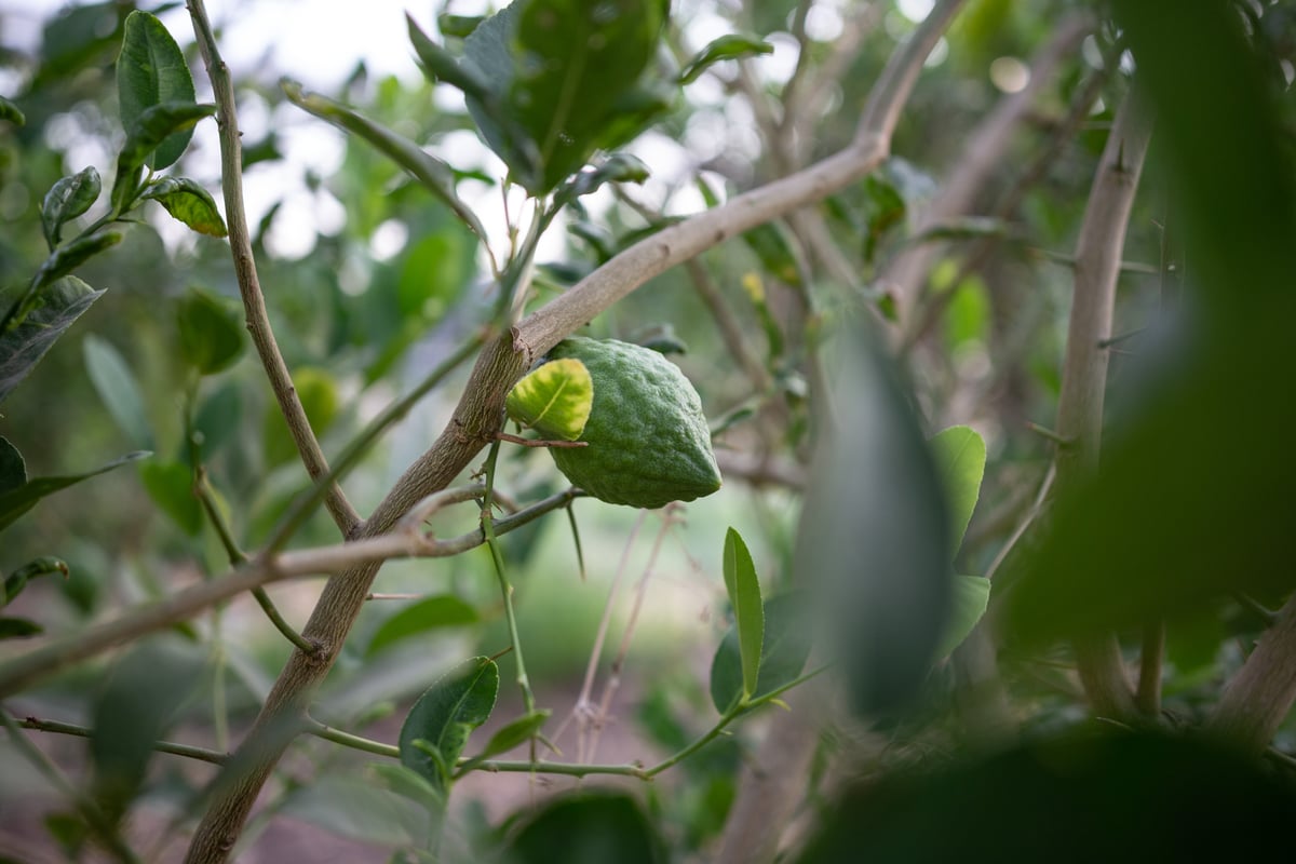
Query: Which of these two is further from the camera: the narrow pointed leaf at <389, 149>, the etrog fruit on branch at <637, 429>?
Result: The etrog fruit on branch
Query: What's the distance to the green leaf at <875, 534> from the camera position? No need to be exact.
Result: 0.22 m
Query: Between the etrog fruit on branch at <637, 429> and the green leaf at <875, 534>, how far is it? No need to be exact.
Result: 0.23 m
Query: How much distance lies between the surface at <1190, 163> and the narrow pointed leaf at <389, 149>, point to point? No need to be exact.
Result: 0.23 m
